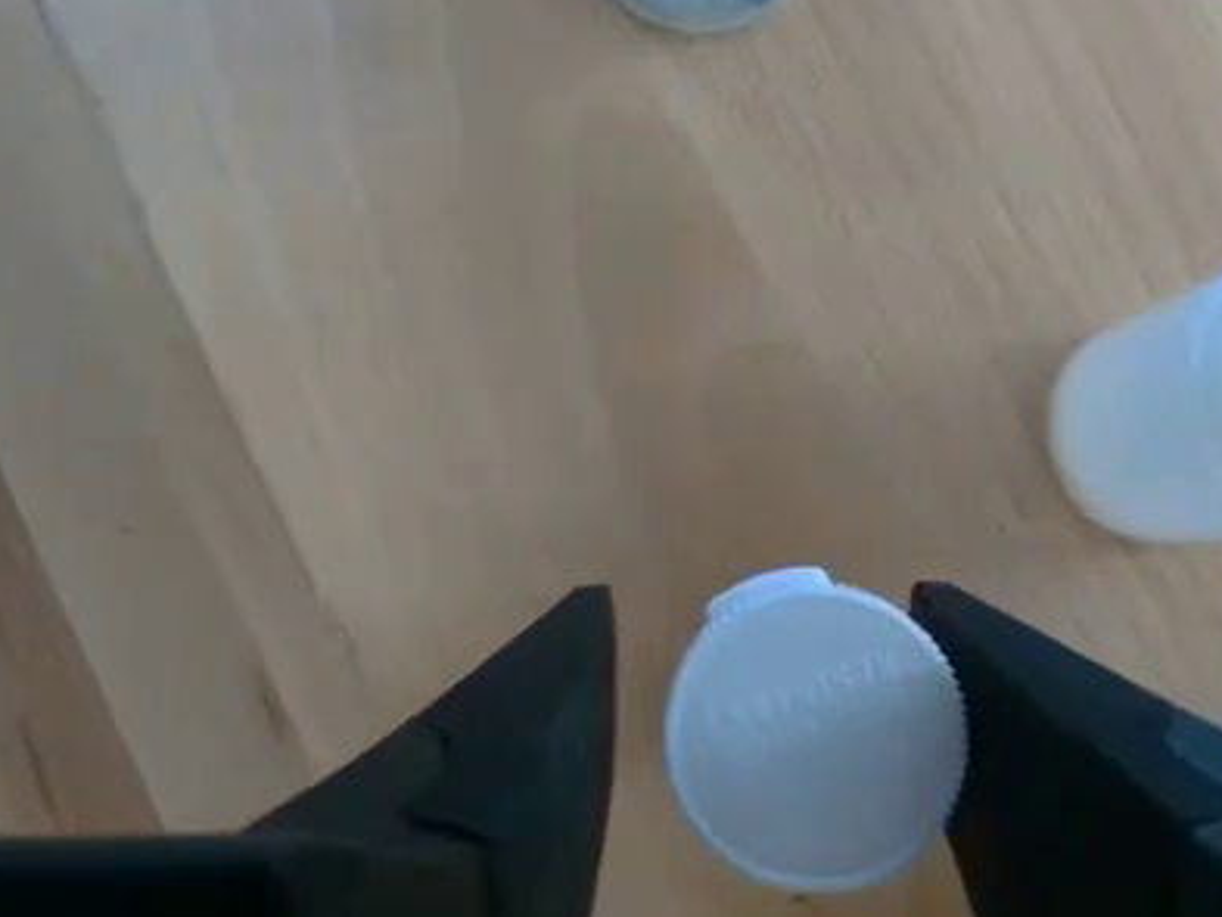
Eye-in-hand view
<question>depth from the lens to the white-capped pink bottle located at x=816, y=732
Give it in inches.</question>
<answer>Around 3.4 in.</answer>
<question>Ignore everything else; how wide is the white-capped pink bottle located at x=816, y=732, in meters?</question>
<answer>0.026 m or so.</answer>
